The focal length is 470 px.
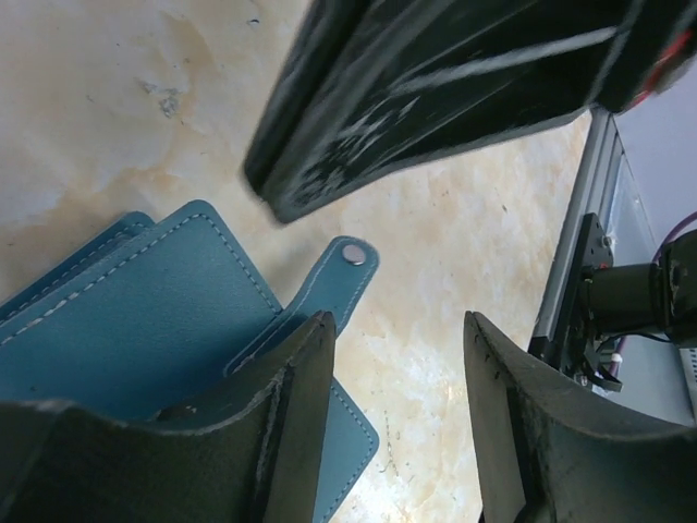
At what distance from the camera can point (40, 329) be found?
110 millimetres

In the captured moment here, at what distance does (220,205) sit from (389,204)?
97 millimetres

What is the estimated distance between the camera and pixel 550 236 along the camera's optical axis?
395mm

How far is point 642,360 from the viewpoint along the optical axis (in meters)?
0.55

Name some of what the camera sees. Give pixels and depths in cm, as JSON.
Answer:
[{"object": "card holder", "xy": [135, 327], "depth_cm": 12.2}]

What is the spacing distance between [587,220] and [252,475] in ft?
1.53

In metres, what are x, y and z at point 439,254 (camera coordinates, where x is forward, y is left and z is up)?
(0.270, -0.053, 0.004)

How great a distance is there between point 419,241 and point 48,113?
0.571ft

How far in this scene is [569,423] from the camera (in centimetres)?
6.2

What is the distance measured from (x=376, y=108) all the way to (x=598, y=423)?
0.07 meters

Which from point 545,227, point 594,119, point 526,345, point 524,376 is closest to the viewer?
point 524,376

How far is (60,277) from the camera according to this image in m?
0.14

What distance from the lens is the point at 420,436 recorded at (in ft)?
0.78

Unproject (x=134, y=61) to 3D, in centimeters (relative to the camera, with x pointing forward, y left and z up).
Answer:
(16.0, 6.9, 6.5)

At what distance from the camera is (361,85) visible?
3.17 inches

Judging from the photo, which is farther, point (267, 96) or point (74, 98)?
point (267, 96)

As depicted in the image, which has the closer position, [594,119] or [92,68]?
[92,68]

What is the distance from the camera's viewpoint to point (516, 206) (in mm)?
354
